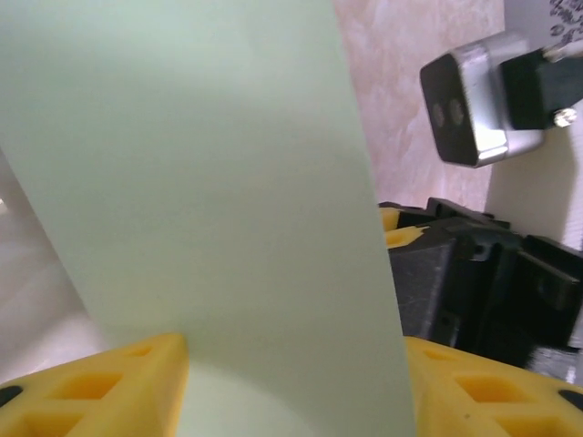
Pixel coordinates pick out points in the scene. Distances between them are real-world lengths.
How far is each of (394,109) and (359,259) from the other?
0.196 metres

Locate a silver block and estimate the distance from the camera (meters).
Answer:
(466,102), 0.103 meters

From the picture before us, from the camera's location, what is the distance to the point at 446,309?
0.332ft

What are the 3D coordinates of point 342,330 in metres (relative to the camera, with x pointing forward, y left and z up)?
(0.081, -0.013, -0.025)

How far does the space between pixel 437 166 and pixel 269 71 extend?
268 mm

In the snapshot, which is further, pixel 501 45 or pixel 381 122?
pixel 381 122

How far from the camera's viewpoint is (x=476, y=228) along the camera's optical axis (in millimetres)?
98

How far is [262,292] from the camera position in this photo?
0.083 m

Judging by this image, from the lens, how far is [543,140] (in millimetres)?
105

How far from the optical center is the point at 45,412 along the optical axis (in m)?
0.057

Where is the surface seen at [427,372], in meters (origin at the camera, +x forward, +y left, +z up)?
(0.071, -0.028, -0.030)

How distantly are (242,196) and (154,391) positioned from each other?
0.044m

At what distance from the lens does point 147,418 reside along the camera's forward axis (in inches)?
2.71

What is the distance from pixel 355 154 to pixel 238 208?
27mm

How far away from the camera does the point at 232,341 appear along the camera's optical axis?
8.8 centimetres

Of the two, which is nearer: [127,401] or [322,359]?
[127,401]

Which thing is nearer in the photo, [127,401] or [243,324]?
[127,401]

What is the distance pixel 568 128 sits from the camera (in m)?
0.099
